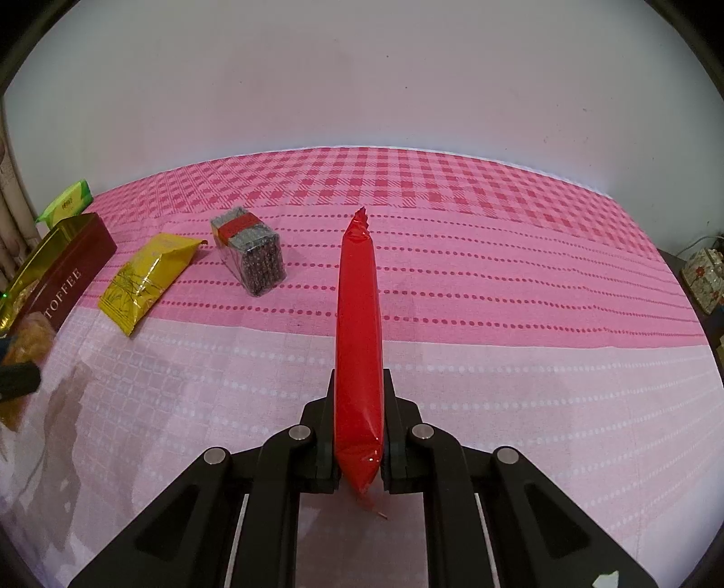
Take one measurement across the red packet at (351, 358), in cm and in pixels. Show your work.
Physical size ~ 1.4 cm
Endpoints: (335, 358), (382, 358)
Size in pixels = 382 - 335 = 47 px
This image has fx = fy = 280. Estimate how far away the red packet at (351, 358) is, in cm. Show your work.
Depth = focal length * physical size / size in pixels = 280 * 1.4 / 47 = 8.3 cm
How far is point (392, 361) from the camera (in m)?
0.137
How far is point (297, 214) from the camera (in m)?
0.225
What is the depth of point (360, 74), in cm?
26.1
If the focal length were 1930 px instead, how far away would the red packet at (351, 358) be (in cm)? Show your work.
Depth = focal length * physical size / size in pixels = 1930 * 1.4 / 47 = 57.5 cm
